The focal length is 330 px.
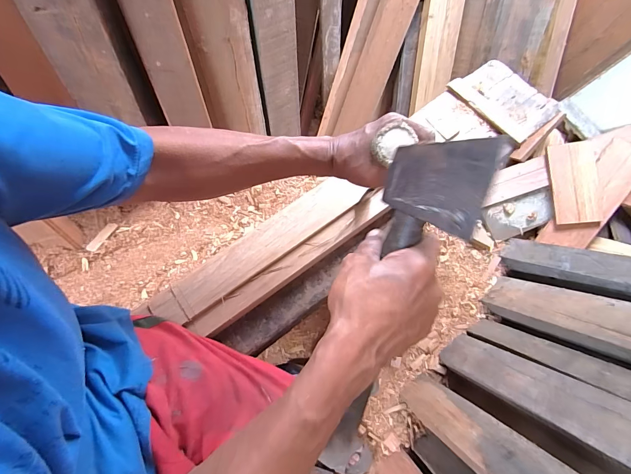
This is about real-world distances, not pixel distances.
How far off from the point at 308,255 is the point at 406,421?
0.783 meters

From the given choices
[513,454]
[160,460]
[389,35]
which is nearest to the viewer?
[160,460]

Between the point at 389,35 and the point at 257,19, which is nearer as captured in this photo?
the point at 257,19

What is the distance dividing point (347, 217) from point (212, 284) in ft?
0.836

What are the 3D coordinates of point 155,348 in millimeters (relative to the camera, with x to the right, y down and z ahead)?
(-218, 151, 450)

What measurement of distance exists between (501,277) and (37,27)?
53.42 inches

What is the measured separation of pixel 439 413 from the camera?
2.906 ft

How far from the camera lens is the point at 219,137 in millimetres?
376

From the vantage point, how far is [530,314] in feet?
3.094

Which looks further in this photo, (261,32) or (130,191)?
(261,32)

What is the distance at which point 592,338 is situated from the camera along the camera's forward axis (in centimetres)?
76.6

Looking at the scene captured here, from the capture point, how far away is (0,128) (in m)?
0.226

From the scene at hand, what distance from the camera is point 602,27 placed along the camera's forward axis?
3.731 ft

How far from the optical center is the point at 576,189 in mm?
1108

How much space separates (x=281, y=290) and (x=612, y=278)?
823 mm

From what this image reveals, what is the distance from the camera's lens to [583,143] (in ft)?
3.712

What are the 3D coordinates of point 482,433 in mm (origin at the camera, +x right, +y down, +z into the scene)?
(380, 447, 751)

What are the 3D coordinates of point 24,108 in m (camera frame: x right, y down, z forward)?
(-0.221, -0.097, 0.250)

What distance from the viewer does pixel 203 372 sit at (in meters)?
0.456

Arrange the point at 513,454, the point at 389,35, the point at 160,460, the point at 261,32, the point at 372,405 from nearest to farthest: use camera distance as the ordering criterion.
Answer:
the point at 160,460
the point at 513,454
the point at 261,32
the point at 389,35
the point at 372,405

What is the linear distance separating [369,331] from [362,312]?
0.015 meters

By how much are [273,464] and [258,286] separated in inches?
12.77
